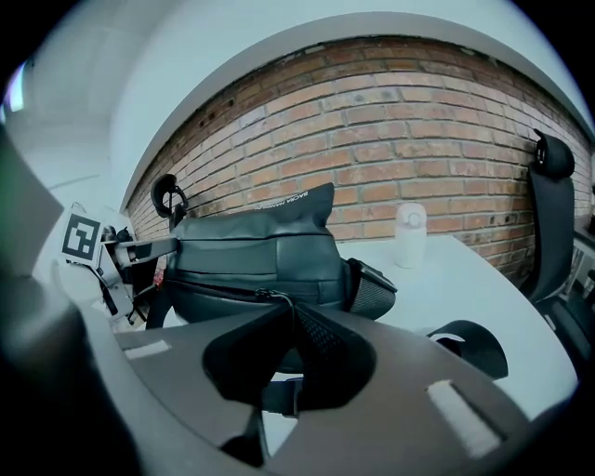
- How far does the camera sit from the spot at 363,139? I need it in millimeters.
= 320
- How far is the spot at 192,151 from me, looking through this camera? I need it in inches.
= 20
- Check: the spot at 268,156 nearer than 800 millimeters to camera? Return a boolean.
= true
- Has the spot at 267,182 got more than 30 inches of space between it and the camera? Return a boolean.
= false
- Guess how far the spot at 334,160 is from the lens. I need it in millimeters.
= 369
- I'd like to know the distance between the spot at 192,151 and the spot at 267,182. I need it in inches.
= 18
